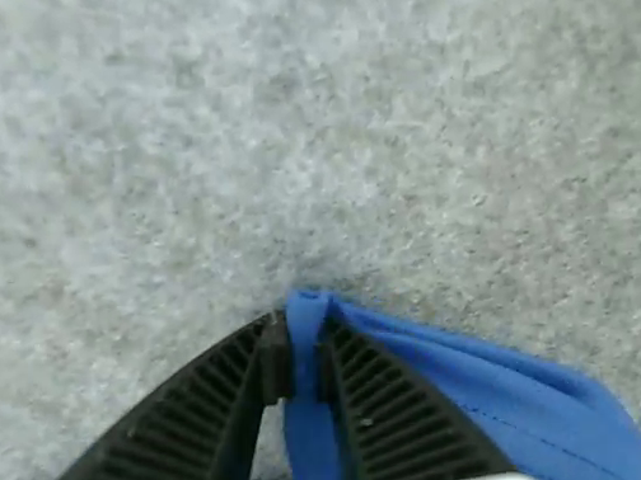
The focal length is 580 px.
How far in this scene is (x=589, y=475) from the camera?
12.6 cm

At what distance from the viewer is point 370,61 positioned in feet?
0.347

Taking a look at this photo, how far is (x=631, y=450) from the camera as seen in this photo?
129mm

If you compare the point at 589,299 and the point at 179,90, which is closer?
the point at 179,90

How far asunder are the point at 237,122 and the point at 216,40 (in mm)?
15

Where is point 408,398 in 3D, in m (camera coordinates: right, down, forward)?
(0.015, 0.026, 0.097)

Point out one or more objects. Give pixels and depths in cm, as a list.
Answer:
- blue shirt (524, 419): 12.5 cm
- grey felt table cover (309, 89): 10.6 cm

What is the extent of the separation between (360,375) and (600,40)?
0.077 meters

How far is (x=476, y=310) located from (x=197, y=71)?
76 millimetres

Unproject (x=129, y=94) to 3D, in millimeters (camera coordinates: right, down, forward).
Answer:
(-34, -26, 102)

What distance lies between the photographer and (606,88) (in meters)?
0.113

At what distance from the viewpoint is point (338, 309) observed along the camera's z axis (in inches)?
4.76

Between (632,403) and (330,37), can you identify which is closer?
(330,37)

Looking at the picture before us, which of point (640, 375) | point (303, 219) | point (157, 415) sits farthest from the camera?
point (640, 375)

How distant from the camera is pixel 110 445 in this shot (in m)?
0.087

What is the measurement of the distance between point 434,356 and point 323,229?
0.036 m

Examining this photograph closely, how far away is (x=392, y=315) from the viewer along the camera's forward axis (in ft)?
0.408

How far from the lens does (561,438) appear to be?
0.126 meters
